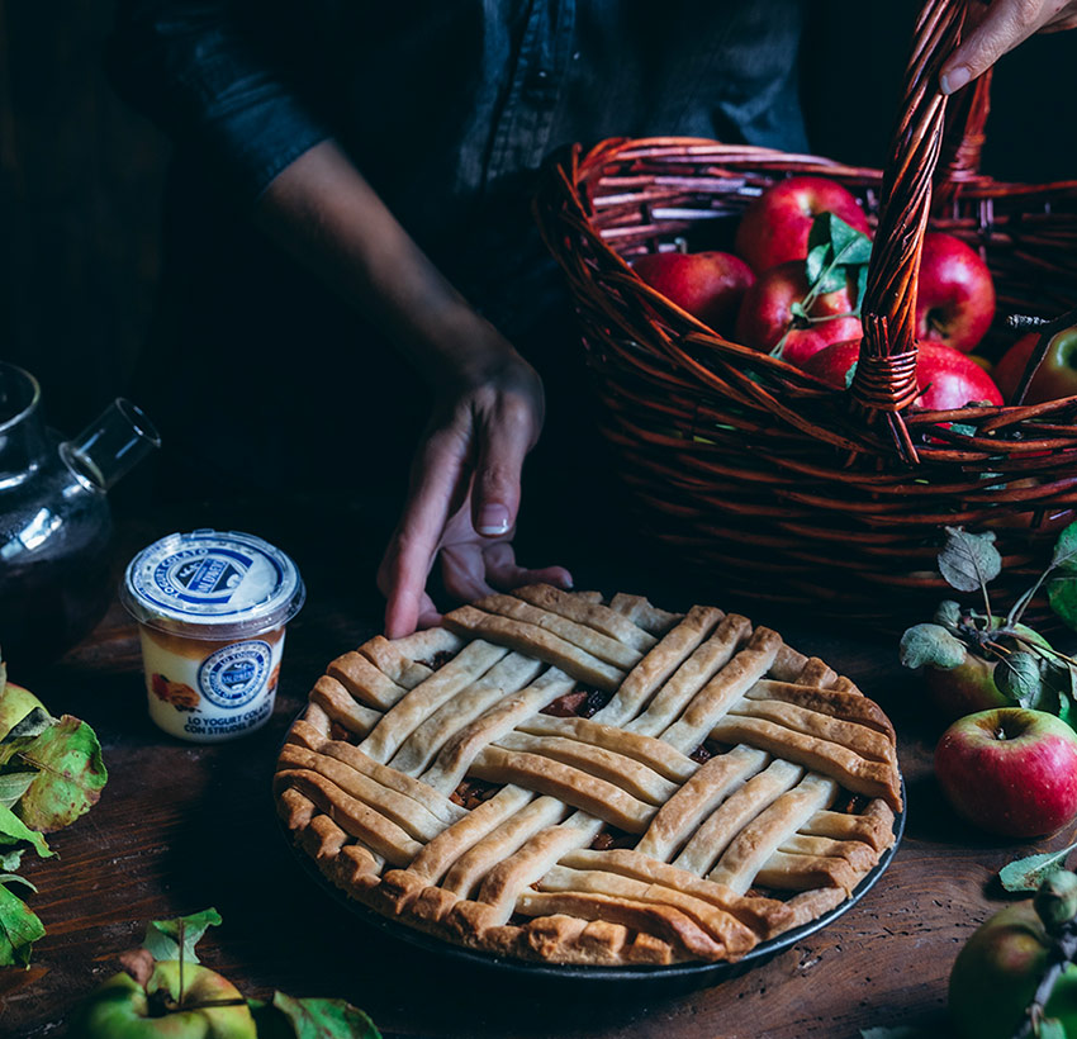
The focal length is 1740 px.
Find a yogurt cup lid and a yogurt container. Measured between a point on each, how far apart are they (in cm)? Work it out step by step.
Yogurt cup lid: pixel (212, 584), depth ≈ 76.1 cm
Yogurt container: pixel (212, 629), depth ≈ 74.3 cm
Difference across the image ≈ 1.9 cm
Depth difference = 76.1 − 74.3 = 1.8 cm
Distance = √(difference across the image² + depth difference²) = √(1.9² + 1.8²) = 2.6 cm
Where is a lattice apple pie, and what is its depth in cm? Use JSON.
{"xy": [589, 778], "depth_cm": 71.4}
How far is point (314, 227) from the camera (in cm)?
91.1
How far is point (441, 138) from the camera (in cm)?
90.5
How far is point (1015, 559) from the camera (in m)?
0.800
